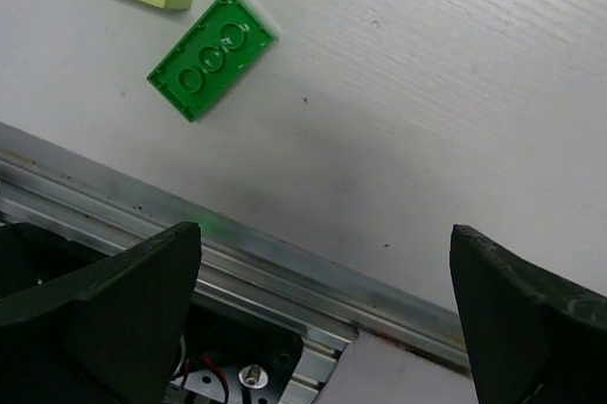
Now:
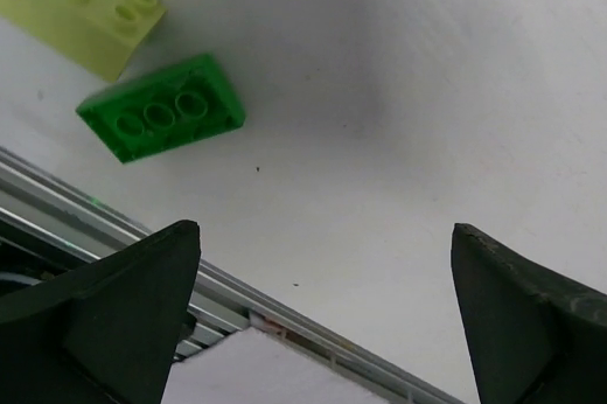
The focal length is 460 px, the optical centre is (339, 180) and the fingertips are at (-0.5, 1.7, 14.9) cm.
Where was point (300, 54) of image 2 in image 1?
out of view
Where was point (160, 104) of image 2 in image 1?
[208, 45]
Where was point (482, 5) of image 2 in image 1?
out of view
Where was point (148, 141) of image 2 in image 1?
[207, 90]
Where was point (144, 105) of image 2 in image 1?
[196, 51]
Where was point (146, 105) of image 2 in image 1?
[197, 51]
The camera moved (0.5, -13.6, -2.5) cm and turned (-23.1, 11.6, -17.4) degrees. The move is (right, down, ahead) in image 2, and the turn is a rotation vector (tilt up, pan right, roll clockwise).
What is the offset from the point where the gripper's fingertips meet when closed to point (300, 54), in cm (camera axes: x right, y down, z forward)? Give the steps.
Match in image 1: out of view, so can't triangulate
Depth by eye ≈ 18.0 cm
Right of the camera = (x − centre x) × depth / focal length = (300 − 339) × 18.0 / 460 = -1.5 cm
Down from the camera = (y − centre y) × depth / focal length = (54 − 180) × 18.0 / 460 = -4.9 cm
From the fingertips = (right, down, depth) − fingertips = (-1.5, -4.9, 18.0) − (-0.5, 1.7, 14.9) = (-1.0, -6.6, 3.1) cm
If I closed now, would that point be between the fingertips? no
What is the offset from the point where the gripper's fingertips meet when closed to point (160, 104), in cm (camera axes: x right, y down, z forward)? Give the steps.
Match in image 1: (208, 45)
Lens distortion: small
Without the rotation = (208, 45) rotated by (23.1, -11.6, 17.4) degrees = (147, -290)
Parallax in y = -290 − 104 = -394 px
Pixels from centre = -290 − 180 = -470 px
Depth = (focal length × move down − pixels from centre × move ahead) / parallax = (460 × (-13.6) − (-470) × (-2.5)) / (-394) = (-6256 − 1175) / (-394) = -7431 / (-394) = 18.9 cm
Right of the camera = (x − centre x) × depth / focal length = (160 − 339) × 18.9 / 460 = -7.4 cm
Down from the camera = (y − centre y) × depth / focal length = (104 − 180) × 18.9 / 460 = -3.1 cm
From the fingertips = (right, down, depth) − fingertips = (-7.4, -3.1, 18.9) − (-0.5, 1.7, 14.9) = (-6.9, -4.8, 4.0) cm
If I closed now, would that point be between the fingertips? no
